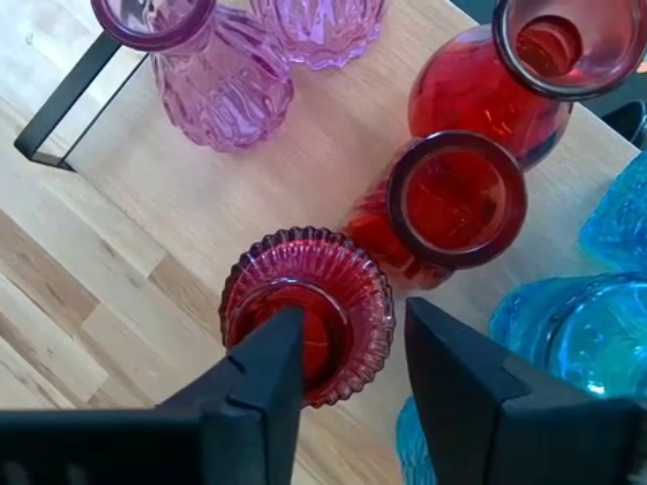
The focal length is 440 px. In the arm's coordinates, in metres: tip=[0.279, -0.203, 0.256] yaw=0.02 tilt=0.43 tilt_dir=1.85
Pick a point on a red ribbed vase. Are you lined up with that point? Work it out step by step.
Red ribbed vase: at (306, 291)
Where the gripper would land: (363, 282)
Error right in the image ≈ -0.012 m
Error up in the image ≈ 0.005 m, after correcting for the viewing angle (in raw pixels, the point is below the landing spot)
Image right, in the arm's axes = (cos(yaw), sin(yaw)) = (cos(0.02), sin(0.02)) = (1.000, 0.020)
Image up, in the arm's axes = (-sin(yaw), cos(yaw)) = (-0.020, 1.000)
Move = error right * image right + error up * image up = -0.012 * (1.000, 0.020) + 0.005 * (-0.020, 1.000) = (-0.012, 0.005) m
Target = tip + move = (0.279, -0.203) + (-0.012, 0.005) = (0.267, -0.198) m
Length of the move = sqrt((-0.012)^2 + 0.005^2) = 0.013 m
Lined up (within 0.02 m)? 0.013 < 0.02, so yes
